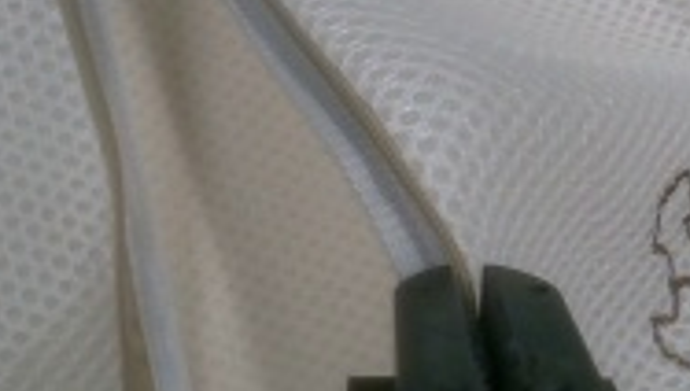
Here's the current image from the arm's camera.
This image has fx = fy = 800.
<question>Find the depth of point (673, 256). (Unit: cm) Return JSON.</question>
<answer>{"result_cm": 16.8}</answer>
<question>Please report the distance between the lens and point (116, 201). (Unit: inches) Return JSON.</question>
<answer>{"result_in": 5.5}</answer>
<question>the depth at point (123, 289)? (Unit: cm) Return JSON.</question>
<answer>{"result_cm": 14.0}</answer>
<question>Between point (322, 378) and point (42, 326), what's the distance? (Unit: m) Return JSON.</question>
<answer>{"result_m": 0.049}</answer>
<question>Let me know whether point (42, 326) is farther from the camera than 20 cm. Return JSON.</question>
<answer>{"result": false}</answer>
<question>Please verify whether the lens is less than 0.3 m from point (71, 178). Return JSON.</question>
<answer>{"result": true}</answer>
